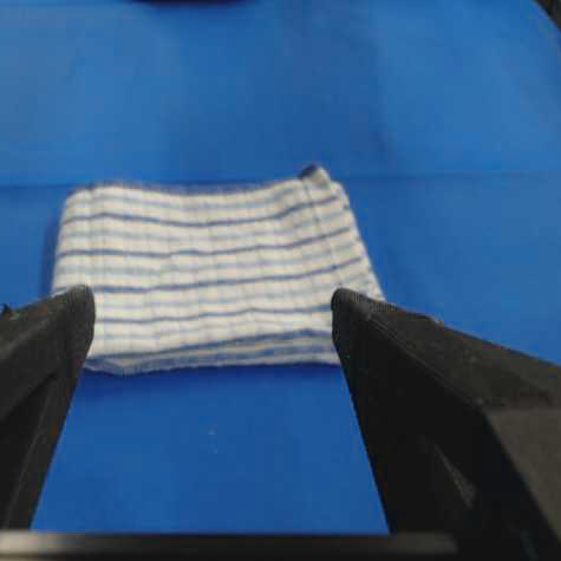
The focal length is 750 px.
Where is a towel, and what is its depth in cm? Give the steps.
Position in the image: (211, 275)
Edge pixels: (51, 287), (370, 262)
Apparent size = √((370 − 51)² + (287 − 262)²) = 320 px
Actual size ≈ 18.6 cm
Depth = focal length × actual size / apparent size = 750 × 18.6 / 320 = 43.6 cm
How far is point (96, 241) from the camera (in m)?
0.448
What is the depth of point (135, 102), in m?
0.587
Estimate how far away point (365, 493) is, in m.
0.354
